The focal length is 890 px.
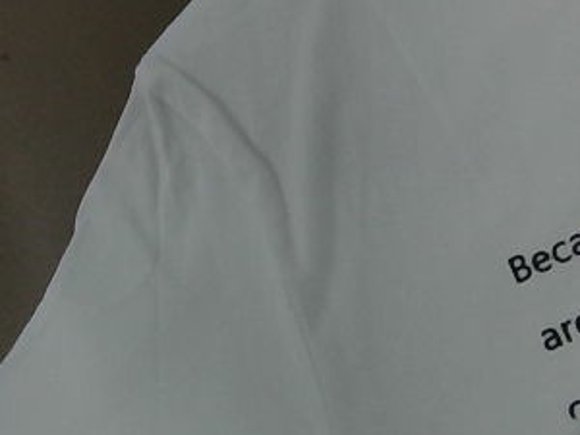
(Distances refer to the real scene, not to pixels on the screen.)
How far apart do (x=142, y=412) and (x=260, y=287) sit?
0.071 m

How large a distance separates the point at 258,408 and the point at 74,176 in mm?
133

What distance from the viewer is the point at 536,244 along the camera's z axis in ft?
0.904

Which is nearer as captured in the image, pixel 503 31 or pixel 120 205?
pixel 503 31

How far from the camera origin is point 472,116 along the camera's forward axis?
0.960ft

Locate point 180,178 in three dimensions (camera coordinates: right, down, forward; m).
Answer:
(-0.043, -0.015, 0.352)

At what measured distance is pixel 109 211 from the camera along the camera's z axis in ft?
1.210

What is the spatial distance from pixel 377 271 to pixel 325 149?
0.049 m

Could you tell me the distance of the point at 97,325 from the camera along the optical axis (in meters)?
0.364

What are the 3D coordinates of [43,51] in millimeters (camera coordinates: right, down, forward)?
(-109, -73, 402)

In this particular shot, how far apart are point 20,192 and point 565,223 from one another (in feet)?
0.785

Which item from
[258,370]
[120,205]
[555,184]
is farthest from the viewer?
[120,205]

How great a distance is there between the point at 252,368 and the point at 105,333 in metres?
0.072

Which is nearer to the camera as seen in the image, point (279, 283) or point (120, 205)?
point (279, 283)

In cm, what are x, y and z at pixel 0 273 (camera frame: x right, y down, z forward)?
(-12.6, 2.5, 39.7)

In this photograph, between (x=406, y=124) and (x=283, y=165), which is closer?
(x=406, y=124)

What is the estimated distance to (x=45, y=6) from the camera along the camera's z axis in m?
0.405

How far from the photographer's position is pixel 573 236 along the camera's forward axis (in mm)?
270

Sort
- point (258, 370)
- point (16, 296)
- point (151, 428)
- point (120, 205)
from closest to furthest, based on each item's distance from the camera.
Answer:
1. point (258, 370)
2. point (151, 428)
3. point (120, 205)
4. point (16, 296)

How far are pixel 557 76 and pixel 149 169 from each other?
0.537 ft

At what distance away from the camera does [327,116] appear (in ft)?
1.053

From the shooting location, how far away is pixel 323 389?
0.306 meters

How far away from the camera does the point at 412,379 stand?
11.44 inches
